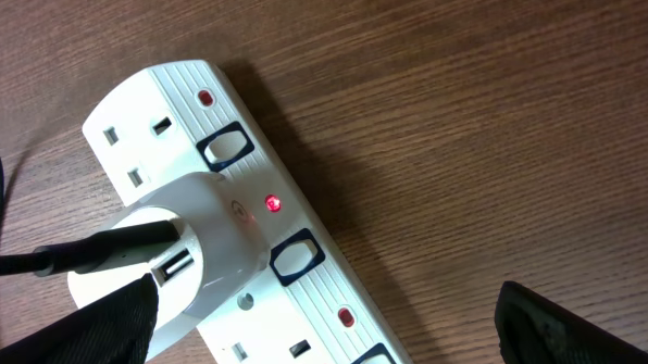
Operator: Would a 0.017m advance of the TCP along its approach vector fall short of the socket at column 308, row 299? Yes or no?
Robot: yes
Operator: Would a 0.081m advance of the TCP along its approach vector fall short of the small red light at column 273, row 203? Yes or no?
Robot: no
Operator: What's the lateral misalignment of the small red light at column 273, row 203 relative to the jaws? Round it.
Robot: That's 1in to the left.
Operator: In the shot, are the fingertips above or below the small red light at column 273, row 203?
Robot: In the shot, the fingertips are below the small red light at column 273, row 203.
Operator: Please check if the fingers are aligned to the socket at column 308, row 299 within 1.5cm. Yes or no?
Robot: no
